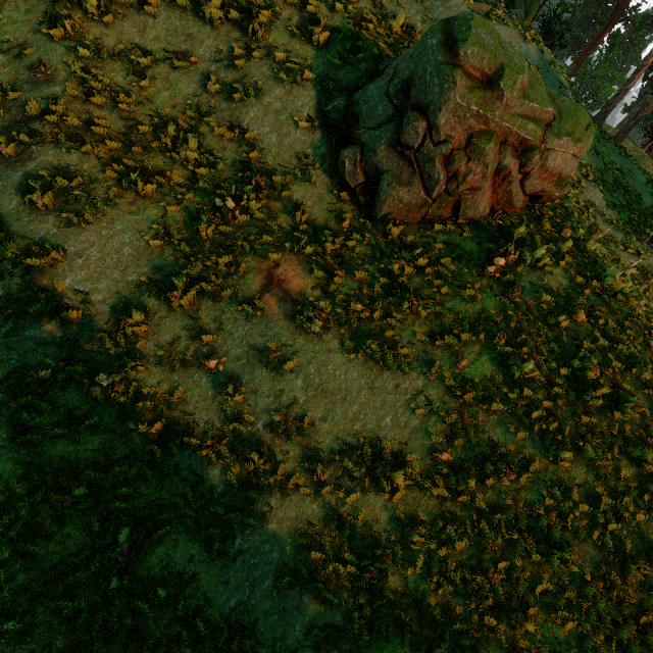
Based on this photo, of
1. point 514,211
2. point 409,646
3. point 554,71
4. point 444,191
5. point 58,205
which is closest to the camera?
point 409,646

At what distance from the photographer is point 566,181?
28.0 ft

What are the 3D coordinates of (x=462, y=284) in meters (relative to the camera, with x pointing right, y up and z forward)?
(3.27, 1.02, 7.84)

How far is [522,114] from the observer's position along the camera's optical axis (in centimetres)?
701

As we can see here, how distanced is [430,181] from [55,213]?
770 cm

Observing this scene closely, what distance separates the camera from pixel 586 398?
7.11 metres

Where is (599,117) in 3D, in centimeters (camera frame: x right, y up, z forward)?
(1959, 1498, 2344)

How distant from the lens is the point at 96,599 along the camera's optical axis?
5320mm

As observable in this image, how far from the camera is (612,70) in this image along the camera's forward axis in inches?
2172

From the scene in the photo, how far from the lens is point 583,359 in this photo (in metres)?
7.40

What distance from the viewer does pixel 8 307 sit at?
5660 millimetres

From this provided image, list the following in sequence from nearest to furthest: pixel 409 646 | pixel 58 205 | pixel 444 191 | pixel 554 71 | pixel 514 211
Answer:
pixel 409 646 → pixel 58 205 → pixel 444 191 → pixel 514 211 → pixel 554 71

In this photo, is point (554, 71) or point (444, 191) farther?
point (554, 71)

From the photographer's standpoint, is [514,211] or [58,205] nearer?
[58,205]

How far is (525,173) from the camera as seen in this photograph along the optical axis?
7.75m

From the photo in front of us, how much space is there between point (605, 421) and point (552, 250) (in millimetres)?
4300

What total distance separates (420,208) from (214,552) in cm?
847

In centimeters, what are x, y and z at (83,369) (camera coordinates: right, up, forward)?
(-446, -79, 598)

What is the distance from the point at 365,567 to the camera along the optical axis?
6270 millimetres

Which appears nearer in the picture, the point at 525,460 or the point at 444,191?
the point at 525,460

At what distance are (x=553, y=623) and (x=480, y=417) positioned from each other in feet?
13.0

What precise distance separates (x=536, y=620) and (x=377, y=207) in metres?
9.11

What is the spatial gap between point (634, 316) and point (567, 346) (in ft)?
8.11
